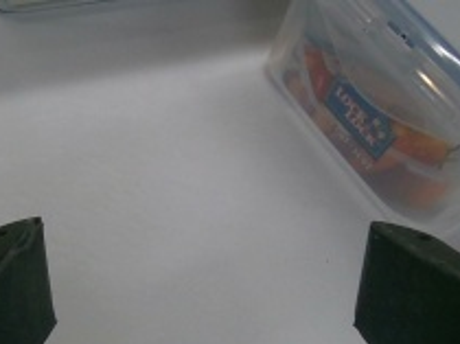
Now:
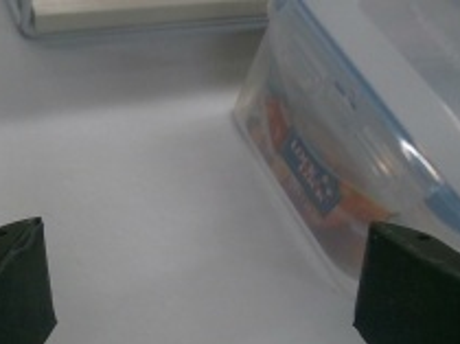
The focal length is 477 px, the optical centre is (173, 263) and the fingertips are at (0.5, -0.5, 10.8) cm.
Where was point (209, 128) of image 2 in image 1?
[240, 84]
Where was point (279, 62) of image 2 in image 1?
[321, 8]
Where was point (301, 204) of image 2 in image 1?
[349, 152]
